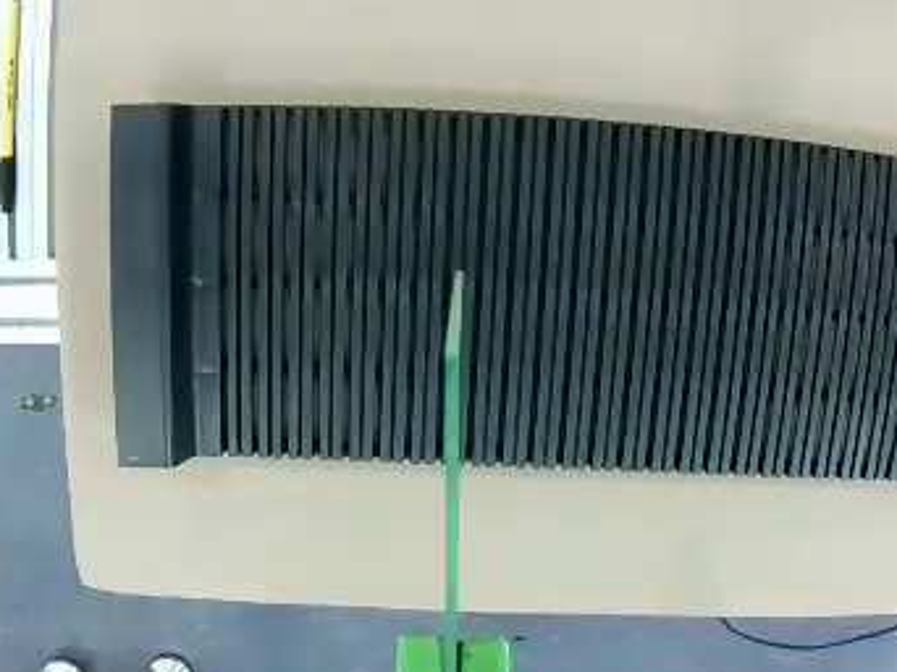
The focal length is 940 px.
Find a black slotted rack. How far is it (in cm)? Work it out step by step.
Position in the image: (696, 311)
Endpoints: (567, 467), (579, 118)
Apparent span = √((579 − 567)² + (467 − 118)²) = 349 px
Physical span ≈ 17.8 cm
Depth = focal length × physical span / apparent span = 940 × 17.8 / 349 = 47.9 cm
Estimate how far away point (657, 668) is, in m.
1.552
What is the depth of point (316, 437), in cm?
48.0
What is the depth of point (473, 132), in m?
0.436
